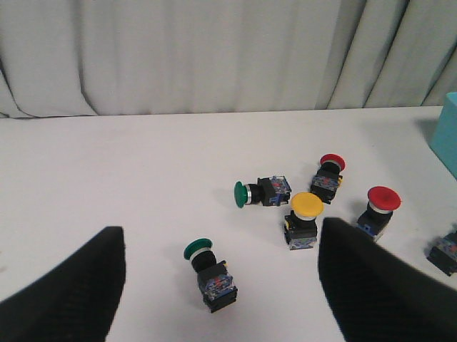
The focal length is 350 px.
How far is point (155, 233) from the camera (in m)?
0.472
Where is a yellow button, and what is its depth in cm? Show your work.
Location: (307, 204)
Edges: (291, 204), (323, 204)
Span in pixels = 323 - 291 = 32 px
Real span ≈ 3.8 cm
Depth = focal length * real span / span in pixels = 350 * 3.8 / 32 = 41.6 cm
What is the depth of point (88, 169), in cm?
55.7
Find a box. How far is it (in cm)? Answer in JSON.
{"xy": [443, 144], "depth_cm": 59.2}
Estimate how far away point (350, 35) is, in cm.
60.7
